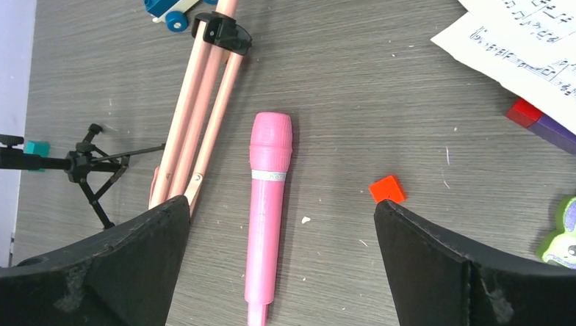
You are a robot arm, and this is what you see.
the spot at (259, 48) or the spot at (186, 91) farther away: the spot at (259, 48)
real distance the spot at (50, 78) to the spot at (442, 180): 26 in
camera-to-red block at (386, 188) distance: 11 in
